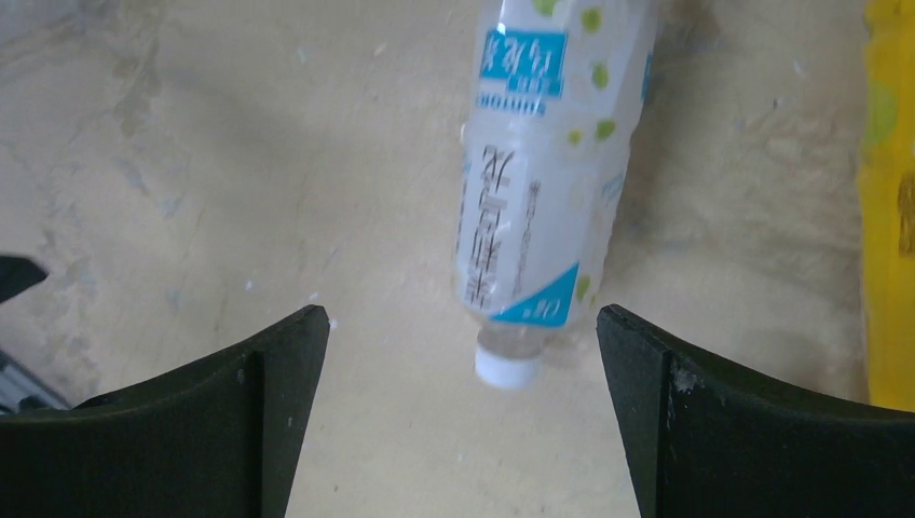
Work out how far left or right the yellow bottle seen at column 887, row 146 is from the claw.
12.2 cm right.
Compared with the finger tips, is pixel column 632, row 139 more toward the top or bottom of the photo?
Top.
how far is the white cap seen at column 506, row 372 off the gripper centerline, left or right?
1.9 cm right.
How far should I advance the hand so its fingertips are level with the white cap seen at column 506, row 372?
Roughly 1.0 cm.
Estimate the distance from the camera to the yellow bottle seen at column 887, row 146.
Roughly 13.1 cm.
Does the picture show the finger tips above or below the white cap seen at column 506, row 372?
Above.
